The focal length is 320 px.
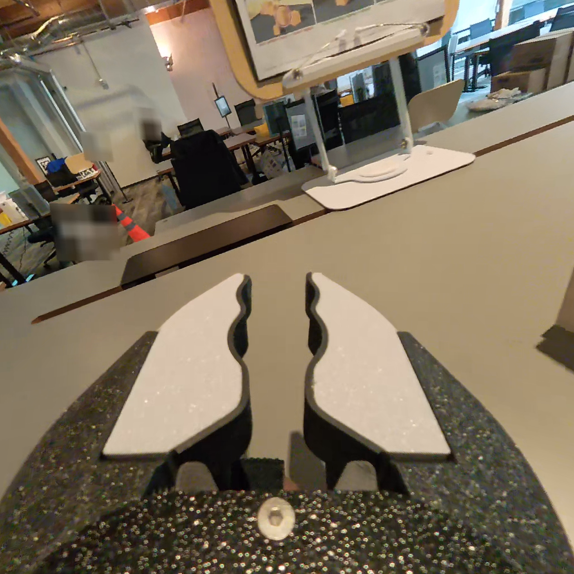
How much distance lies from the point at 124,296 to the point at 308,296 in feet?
1.150

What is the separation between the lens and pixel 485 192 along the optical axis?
375mm

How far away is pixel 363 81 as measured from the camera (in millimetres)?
3483

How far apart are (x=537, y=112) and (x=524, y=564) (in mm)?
723

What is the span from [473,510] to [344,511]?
2.4cm

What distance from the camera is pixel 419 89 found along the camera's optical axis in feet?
7.880

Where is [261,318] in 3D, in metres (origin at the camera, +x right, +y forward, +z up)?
(-0.024, 0.287, -0.030)

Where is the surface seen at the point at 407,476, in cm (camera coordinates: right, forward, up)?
(2.3, 5.9, -3.6)

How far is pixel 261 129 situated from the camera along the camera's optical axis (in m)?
4.118

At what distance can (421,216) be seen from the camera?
369mm

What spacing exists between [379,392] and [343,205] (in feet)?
1.301

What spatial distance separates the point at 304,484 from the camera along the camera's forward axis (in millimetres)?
161

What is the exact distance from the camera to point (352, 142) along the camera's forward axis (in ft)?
8.101

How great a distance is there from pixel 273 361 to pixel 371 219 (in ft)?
0.785

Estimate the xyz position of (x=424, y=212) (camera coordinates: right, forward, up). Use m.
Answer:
(0.157, 0.373, 0.084)

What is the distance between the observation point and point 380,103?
8.026ft

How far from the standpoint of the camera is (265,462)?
174mm
